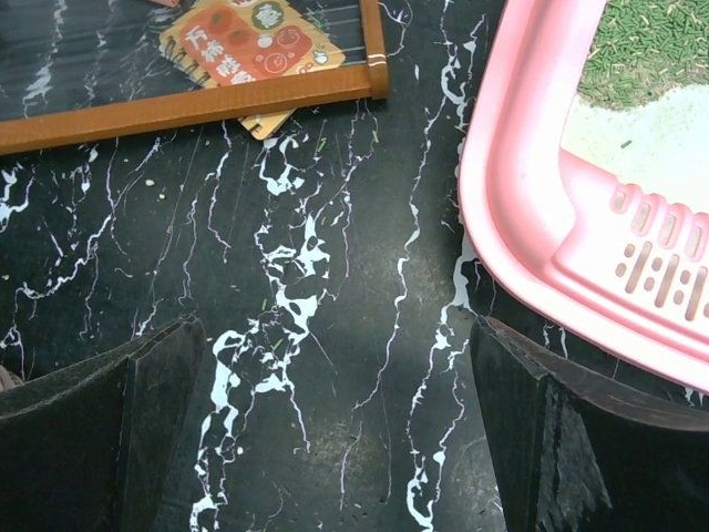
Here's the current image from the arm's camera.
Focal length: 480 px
the surface at x=59, y=77 z-depth: 34.2 cm
real distance the surface at x=401, y=237 to the surface at x=335, y=265: 4.6 cm
viewer distance to the surface at x=305, y=466: 29.4 cm
the surface at x=583, y=108 depth value: 30.3 cm
camera range to the surface at x=335, y=265: 30.8 cm
Euclidean distance the surface at x=305, y=466 to the surface at x=75, y=161: 25.7 cm
the surface at x=401, y=237 range from camera: 30.6 cm
Euclidean the surface at x=152, y=80–the surface at x=583, y=108: 28.9 cm
